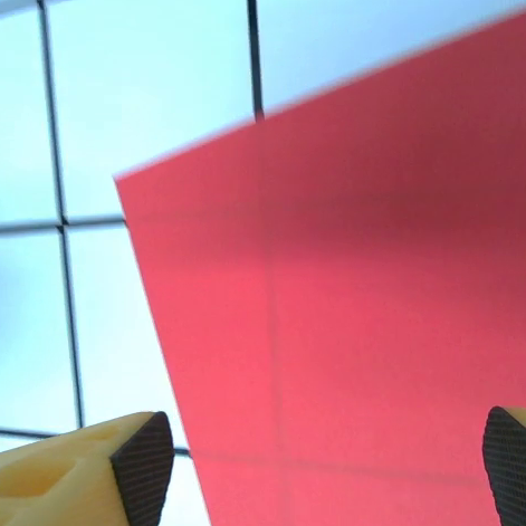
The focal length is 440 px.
What's the left-right, up-down, front-back correction to get the jaws on the red paper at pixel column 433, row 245 (centimeters)? Roughly is fine. Say it as you would aloud.
four centimetres right / one centimetre up / seven centimetres forward
